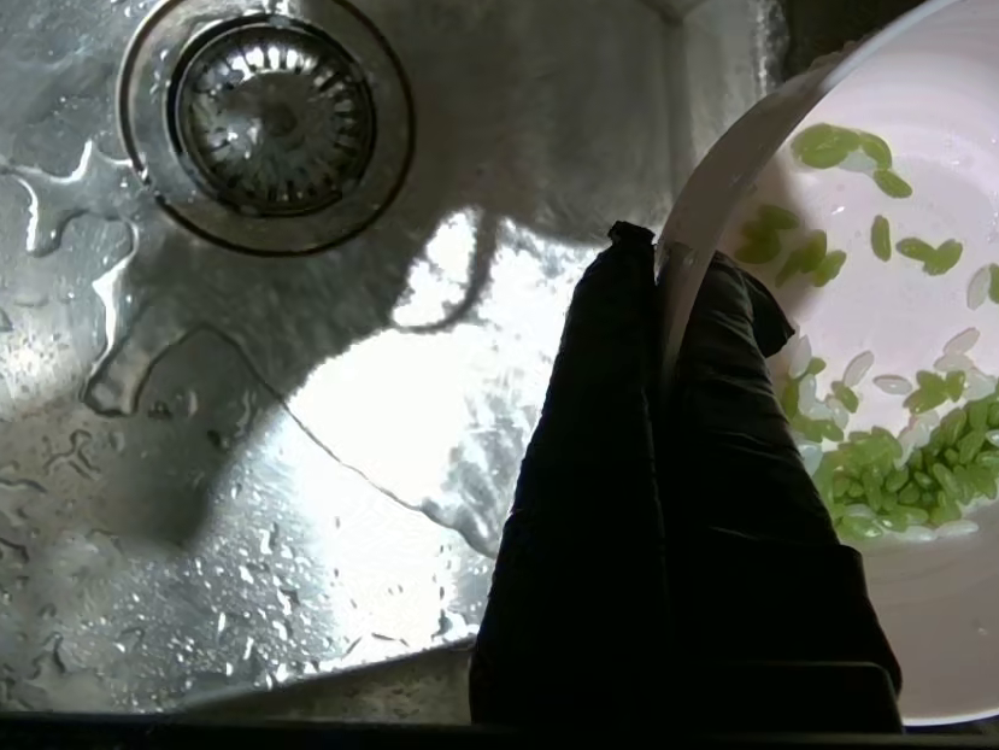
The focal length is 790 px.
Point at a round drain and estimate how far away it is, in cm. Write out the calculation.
Pixel: (265, 103)
Edges: (119, 113), (412, 113)
Size in pixels = 412 - 119 = 293 px
Real size ≈ 11.7 cm
Depth = focal length * real size / size in pixels = 790 * 11.7 / 293 = 31.5 cm
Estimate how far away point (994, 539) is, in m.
0.16
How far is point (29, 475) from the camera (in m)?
0.34
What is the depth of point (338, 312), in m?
0.36
